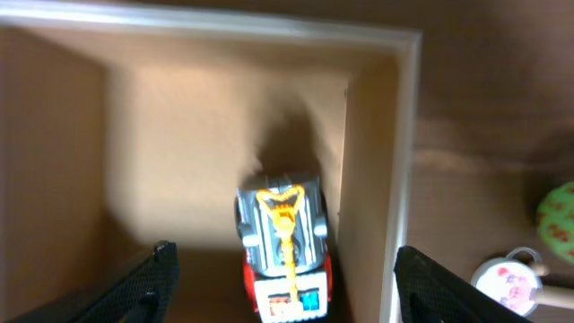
Of the container near (x=166, y=101) and the green ball near (x=554, y=213), the one closer to the gripper's fingertips is the container.
